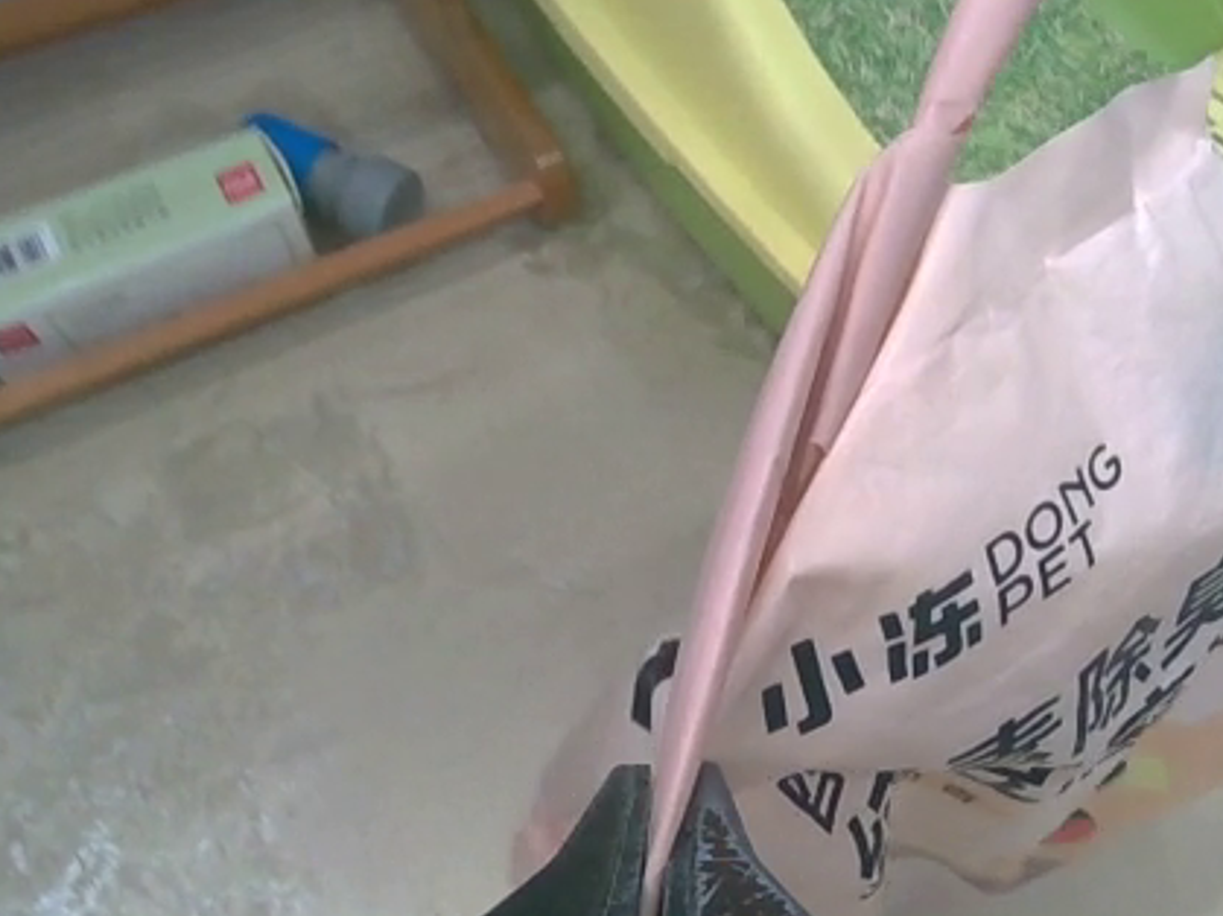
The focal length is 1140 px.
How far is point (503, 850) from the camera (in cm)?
35.7
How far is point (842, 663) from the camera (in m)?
0.147
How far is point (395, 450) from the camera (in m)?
0.404
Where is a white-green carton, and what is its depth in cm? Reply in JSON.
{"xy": [45, 281], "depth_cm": 35.2}
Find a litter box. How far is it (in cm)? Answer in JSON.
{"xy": [687, 48], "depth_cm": 34.8}
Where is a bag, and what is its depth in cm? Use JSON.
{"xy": [1055, 526], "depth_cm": 15.8}
